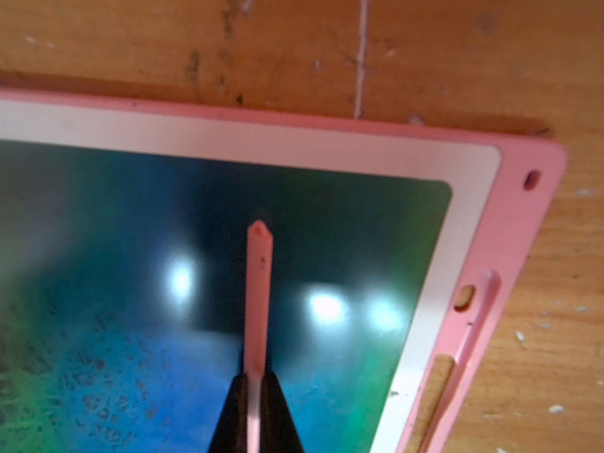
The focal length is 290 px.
If you measured straight from the spot at pixel [497, 113] to the spot at pixel [205, 201] with a ruler, what would you get? -> 7.4 centimetres
What's the depth of the spot at pixel [31, 233] in this frame? -> 7.1 centimetres
Estimate the camera's range to the spot at pixel [91, 43]. -> 6.1 centimetres
I want to know how far the spot at pixel [497, 113] is from the camera. -> 7.8 centimetres
For this image, determine the depth of the spot at pixel [162, 175]. -> 7.0 centimetres
Estimate depth: the spot at pixel [205, 201]. -> 7.4 centimetres
So how far is the spot at pixel [162, 175] from the spot at pixel [13, 90]? -> 3.9 centimetres
How far off is the spot at pixel [251, 98] from whoever took this picture? -> 7.0 centimetres
